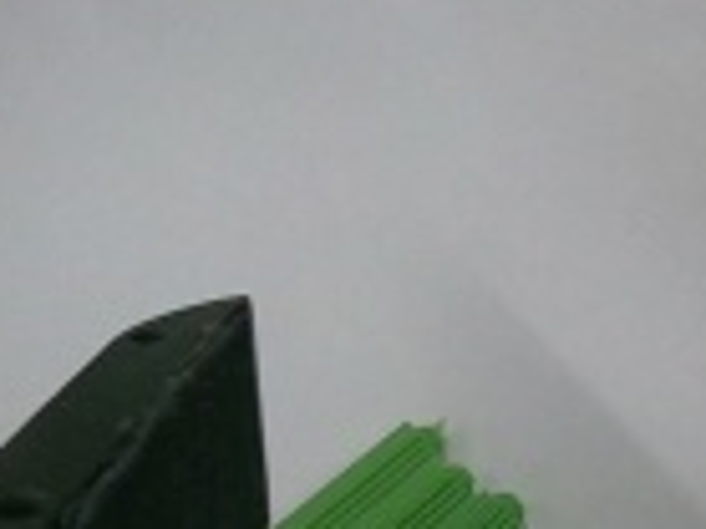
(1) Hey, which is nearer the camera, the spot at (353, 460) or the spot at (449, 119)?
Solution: spot at (353, 460)
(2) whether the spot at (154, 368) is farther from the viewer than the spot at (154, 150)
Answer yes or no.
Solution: no
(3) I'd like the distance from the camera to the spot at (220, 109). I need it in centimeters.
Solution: 17.4
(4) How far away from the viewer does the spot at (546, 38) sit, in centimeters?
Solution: 16.6
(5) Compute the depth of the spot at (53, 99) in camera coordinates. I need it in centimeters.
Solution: 18.4
